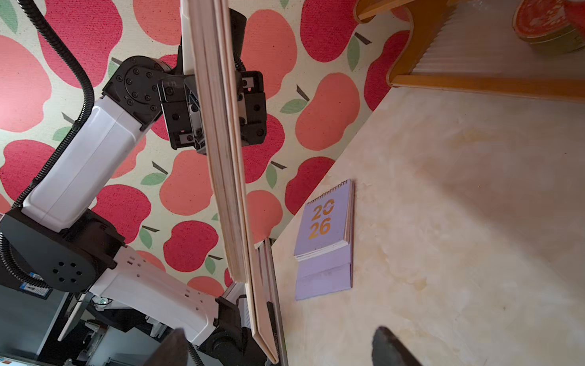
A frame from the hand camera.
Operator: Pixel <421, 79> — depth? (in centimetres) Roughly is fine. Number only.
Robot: 52
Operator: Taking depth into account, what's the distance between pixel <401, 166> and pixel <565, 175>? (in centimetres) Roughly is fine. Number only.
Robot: 21
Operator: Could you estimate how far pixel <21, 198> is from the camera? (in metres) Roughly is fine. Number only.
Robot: 0.29
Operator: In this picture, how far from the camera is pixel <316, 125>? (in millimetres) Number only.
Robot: 687
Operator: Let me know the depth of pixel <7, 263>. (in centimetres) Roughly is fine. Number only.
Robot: 32
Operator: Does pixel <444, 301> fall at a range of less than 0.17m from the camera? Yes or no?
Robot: no
